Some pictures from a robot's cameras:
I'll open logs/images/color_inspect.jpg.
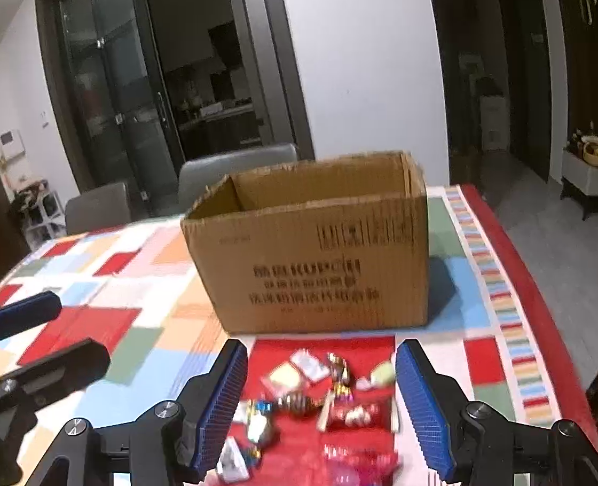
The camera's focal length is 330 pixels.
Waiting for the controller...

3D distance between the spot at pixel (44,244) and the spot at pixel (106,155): 38.9 inches
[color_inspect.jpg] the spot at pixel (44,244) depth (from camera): 38.9 inches
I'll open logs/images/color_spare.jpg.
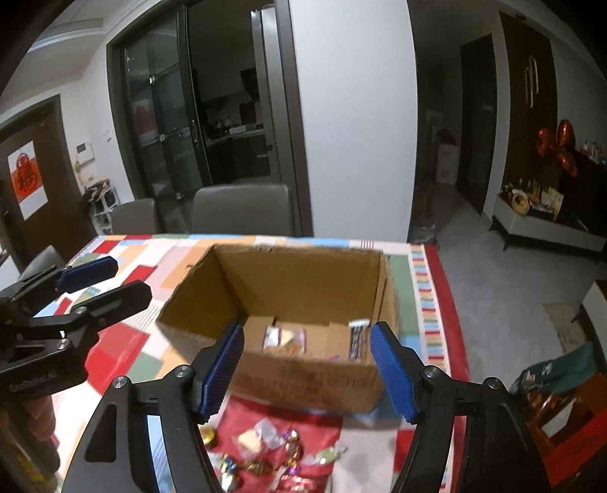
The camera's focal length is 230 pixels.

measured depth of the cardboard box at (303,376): 7.1 inches
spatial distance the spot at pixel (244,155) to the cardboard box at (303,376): 139.7 inches
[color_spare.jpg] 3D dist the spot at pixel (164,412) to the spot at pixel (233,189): 27.4 inches
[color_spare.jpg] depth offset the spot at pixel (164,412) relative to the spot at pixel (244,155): -122.3 inches
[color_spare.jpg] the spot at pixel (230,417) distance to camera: 10.0 inches
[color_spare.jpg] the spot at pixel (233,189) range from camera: 26.4 inches
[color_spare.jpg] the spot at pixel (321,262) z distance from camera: 11.3 inches
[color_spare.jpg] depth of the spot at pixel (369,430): 8.9 inches
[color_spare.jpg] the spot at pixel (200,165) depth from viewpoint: 56.0 inches
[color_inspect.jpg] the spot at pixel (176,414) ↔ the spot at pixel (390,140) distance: 55.8 inches
